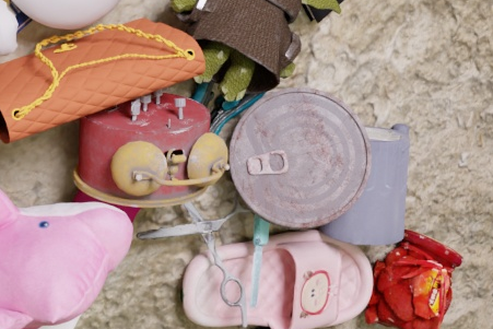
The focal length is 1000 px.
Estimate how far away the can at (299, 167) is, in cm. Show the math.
Opposite edges: (229, 159), (370, 159)
True size ≈ 13.3 cm
Size in pixels = 370 − 229 = 141 px
Depth = focal length × true size ÷ size in pixels = 1000 × 13.3 ÷ 141 = 94.3 cm
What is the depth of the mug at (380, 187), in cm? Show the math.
Opposite edges: (366, 127), (366, 245)
True size ≈ 12.1 cm
Size in pixels = 245 − 127 = 118 px
Depth = focal length × true size ÷ size in pixels = 1000 × 12.1 ÷ 118 = 102.5 cm
